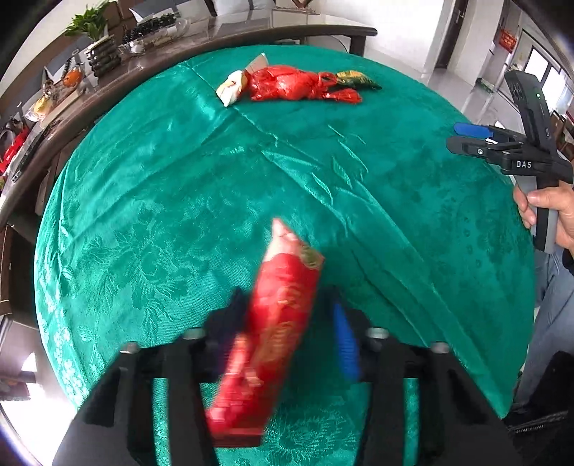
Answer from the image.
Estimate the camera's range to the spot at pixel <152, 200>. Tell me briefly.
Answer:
The spot at pixel <152, 200> is at a depth of 0.154m.
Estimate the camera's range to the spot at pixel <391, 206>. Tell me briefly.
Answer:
The spot at pixel <391, 206> is at a depth of 0.150m.
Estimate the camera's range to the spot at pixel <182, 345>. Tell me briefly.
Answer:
The spot at pixel <182, 345> is at a depth of 0.067m.
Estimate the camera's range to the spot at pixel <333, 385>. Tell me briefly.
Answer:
The spot at pixel <333, 385> is at a depth of 0.101m.
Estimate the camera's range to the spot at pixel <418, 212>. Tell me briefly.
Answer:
The spot at pixel <418, 212> is at a depth of 0.149m.
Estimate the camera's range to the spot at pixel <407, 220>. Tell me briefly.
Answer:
The spot at pixel <407, 220> is at a depth of 0.145m.
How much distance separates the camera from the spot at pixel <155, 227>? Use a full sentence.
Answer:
As far as I can tell, the spot at pixel <155, 227> is 0.144m from the camera.
